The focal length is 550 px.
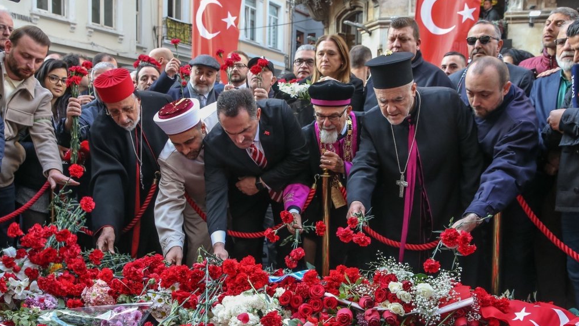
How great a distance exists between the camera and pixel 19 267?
121 inches

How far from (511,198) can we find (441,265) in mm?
705

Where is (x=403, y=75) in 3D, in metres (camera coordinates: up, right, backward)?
(0.55, 0.71, -3.43)

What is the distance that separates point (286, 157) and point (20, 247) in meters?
1.95

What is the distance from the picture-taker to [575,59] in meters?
3.43

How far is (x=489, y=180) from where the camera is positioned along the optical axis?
10.4ft

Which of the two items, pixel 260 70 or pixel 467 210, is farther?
pixel 260 70

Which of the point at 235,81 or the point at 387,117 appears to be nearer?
the point at 387,117

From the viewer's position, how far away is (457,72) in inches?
181

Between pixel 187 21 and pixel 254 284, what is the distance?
20.4 meters

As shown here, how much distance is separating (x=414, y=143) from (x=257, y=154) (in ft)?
3.58

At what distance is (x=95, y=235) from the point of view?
12.3 ft

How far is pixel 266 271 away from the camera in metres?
2.84

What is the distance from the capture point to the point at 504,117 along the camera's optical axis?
3.43 meters

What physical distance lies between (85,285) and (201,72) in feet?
9.81

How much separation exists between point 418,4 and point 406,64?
341 centimetres

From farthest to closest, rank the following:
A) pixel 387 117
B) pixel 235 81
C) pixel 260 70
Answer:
pixel 235 81, pixel 260 70, pixel 387 117

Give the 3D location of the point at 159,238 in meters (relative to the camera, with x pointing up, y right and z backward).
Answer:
(-0.51, -0.88, -3.73)

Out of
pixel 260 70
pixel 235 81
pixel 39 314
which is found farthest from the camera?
pixel 235 81

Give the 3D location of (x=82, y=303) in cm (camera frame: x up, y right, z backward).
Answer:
(-72, -106, -280)

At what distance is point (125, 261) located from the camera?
343 cm

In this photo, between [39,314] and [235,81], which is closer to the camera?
[39,314]

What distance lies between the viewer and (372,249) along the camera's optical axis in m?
3.85
